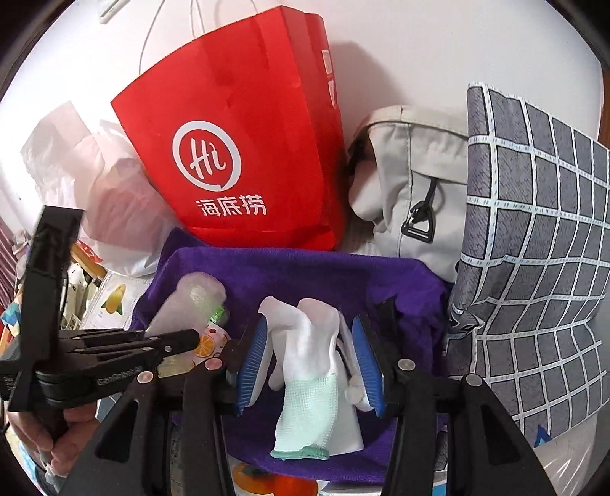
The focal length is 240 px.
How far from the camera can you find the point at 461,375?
0.474ft

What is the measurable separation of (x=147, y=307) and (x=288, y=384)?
0.741 feet

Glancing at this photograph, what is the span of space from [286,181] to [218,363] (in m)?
0.18

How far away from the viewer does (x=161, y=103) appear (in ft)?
0.52

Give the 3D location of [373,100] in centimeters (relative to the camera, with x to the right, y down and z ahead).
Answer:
(7.8, -19.5, 23.3)

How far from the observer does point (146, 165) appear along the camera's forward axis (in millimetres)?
227

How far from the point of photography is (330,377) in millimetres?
141

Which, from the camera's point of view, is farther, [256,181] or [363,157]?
[363,157]

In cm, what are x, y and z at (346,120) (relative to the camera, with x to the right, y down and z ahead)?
(4.6, -17.8, 26.0)

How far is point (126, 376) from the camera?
8.9 centimetres

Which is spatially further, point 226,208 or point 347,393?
point 226,208

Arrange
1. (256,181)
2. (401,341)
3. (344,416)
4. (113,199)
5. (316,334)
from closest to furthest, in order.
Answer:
(344,416)
(316,334)
(401,341)
(256,181)
(113,199)

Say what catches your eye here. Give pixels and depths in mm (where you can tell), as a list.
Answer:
- beige backpack (412, 191): 201 mm
- grey checked cushion (534, 248)
- glove (313, 366): 146 mm

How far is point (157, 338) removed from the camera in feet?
0.48

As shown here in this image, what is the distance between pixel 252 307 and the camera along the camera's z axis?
0.26m

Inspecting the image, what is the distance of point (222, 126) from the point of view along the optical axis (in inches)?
6.83

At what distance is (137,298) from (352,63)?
1.525 feet
